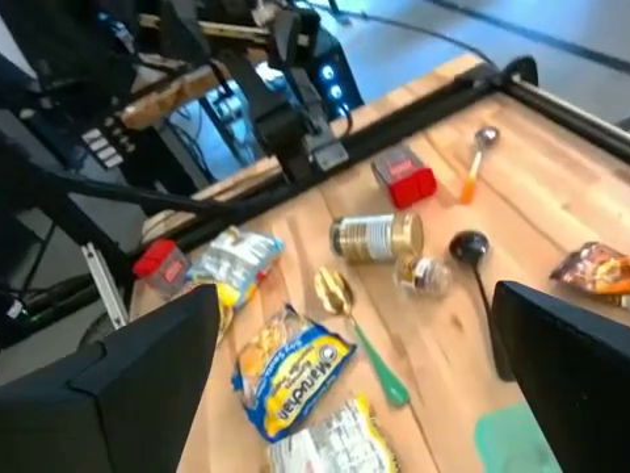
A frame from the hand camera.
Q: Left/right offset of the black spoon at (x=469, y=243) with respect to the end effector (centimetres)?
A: 15.9 cm right
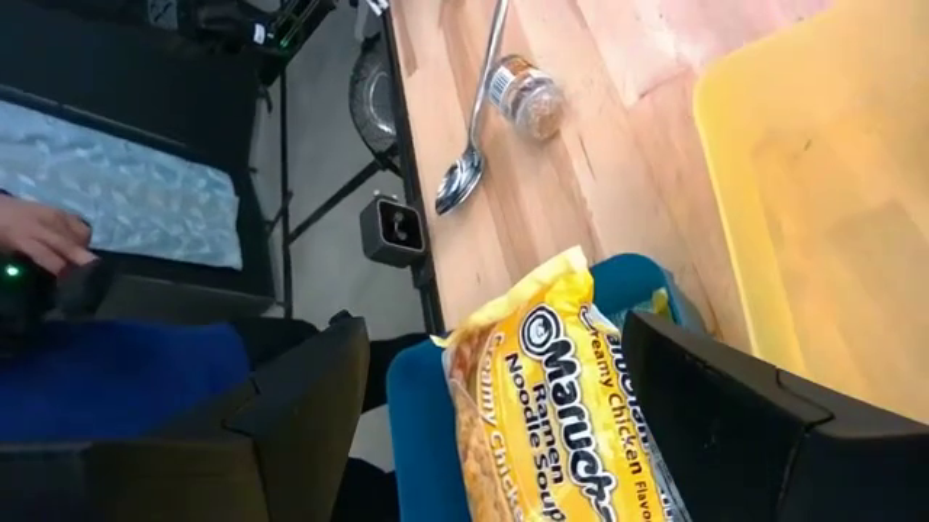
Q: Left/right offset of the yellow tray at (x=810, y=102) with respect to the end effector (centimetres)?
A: 16.0 cm right
